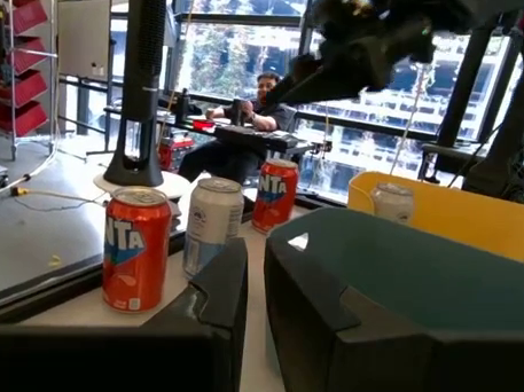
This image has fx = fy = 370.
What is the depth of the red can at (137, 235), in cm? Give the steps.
Actual span ≈ 13.0 cm
Edges: (131, 311), (141, 187)
Span in pixels = √((141 − 131)² + (311 − 187)²) = 124 px
Distance from the camera = focal length × actual span / span in pixels = 370 × 13.0 / 124 = 38.8 cm
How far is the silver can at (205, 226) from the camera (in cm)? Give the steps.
Actual span ≈ 6.3 cm
Edges: (187, 224), (238, 231)
Span in pixels = √((238 − 187)² + (231 − 224)²) = 51 px
Distance from the camera = focal length × actual span / span in pixels = 370 × 6.3 / 51 = 45.7 cm
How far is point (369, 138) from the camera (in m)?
3.165
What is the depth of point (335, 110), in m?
3.255
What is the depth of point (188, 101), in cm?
283.8
